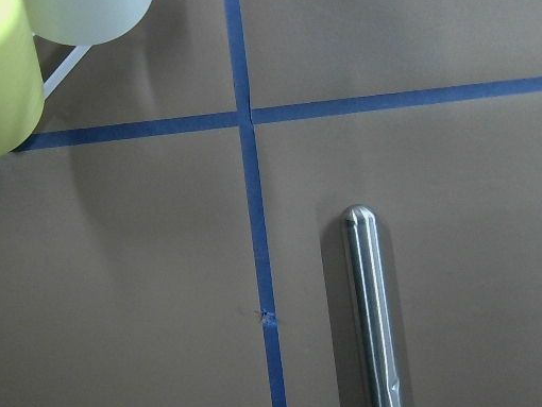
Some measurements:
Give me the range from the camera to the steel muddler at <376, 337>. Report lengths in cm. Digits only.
31.9

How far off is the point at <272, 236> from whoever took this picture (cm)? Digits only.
32.5

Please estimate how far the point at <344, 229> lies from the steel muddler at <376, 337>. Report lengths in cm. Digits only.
7.3

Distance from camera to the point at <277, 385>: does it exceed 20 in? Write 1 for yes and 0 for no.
0

